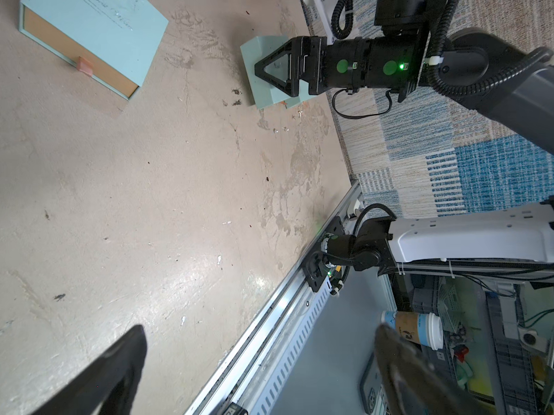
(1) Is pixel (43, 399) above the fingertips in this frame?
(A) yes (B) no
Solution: B
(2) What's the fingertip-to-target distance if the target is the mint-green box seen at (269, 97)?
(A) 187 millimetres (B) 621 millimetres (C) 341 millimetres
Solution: C
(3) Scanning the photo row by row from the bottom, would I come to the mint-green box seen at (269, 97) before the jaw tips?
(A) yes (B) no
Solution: B
